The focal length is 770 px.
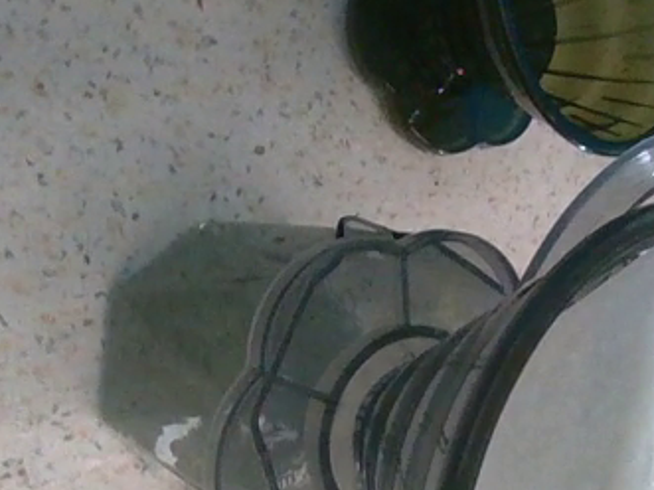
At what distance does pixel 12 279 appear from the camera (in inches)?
8.96

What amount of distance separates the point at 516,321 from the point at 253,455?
0.260 ft

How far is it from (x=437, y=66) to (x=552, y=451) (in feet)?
0.684

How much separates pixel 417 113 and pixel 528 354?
200 mm

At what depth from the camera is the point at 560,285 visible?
0.322 ft

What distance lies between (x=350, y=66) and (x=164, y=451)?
5.85 inches

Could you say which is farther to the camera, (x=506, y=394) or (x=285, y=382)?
(x=285, y=382)

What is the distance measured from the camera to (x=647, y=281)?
0.097 metres

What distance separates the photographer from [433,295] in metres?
0.177

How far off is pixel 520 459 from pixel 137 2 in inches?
7.85

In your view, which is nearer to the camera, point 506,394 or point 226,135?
point 506,394

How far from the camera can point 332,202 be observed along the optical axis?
282 millimetres

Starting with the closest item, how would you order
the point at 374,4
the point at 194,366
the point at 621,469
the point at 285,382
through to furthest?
1. the point at 621,469
2. the point at 285,382
3. the point at 194,366
4. the point at 374,4

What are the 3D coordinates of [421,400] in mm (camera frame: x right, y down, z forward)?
(15, 25, 121)

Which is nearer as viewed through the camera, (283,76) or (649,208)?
(649,208)

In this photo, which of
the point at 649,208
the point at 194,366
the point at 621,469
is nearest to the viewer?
the point at 621,469

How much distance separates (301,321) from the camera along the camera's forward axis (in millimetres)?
162

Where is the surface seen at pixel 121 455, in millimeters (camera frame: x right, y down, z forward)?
(-63, 65, 243)

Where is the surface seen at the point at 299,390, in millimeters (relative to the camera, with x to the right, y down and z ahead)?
(-5, 30, 161)

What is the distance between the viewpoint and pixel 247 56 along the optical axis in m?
0.265

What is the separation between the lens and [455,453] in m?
0.092

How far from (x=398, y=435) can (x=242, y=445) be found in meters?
0.042

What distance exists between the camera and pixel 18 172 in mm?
229
